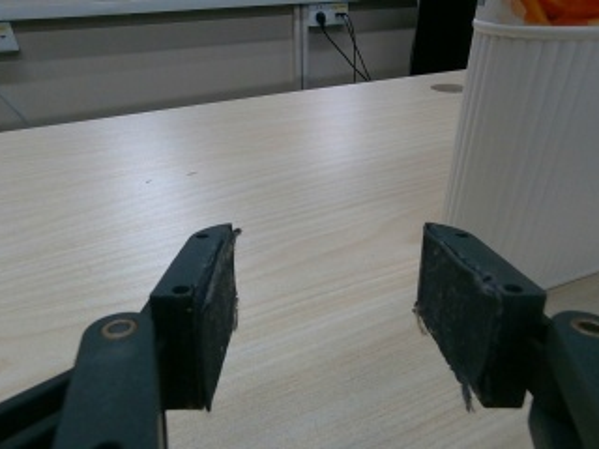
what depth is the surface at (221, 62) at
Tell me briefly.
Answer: 1.516 m from the camera.
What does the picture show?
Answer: An open black gripper over a light wood-grain table, with a ribbed white container holding something orange on the right.
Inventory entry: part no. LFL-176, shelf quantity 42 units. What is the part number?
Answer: LFL-176
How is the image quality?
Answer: The image is a little soft and grainy, with dull indoor lighting.
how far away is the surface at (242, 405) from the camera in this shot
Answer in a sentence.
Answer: The depth is 0.144 m.
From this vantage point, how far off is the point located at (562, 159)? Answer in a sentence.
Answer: The camera is 0.159 m from the point located at (562, 159).
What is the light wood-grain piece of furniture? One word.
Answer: Table
